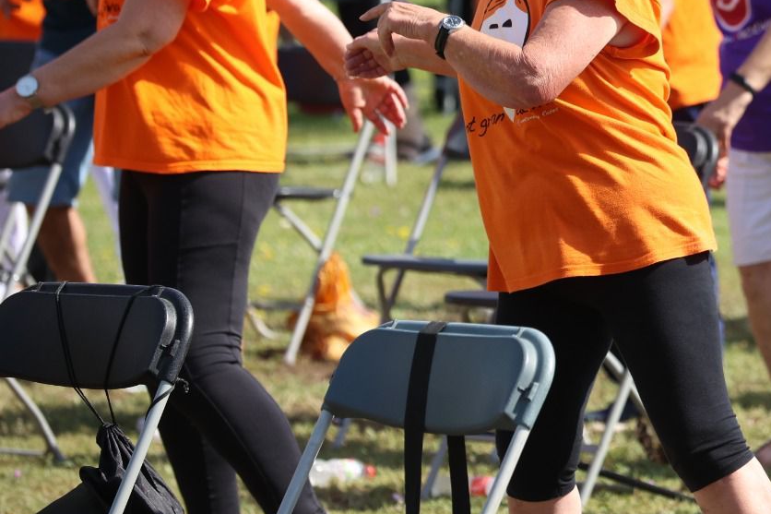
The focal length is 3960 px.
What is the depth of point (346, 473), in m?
12.062
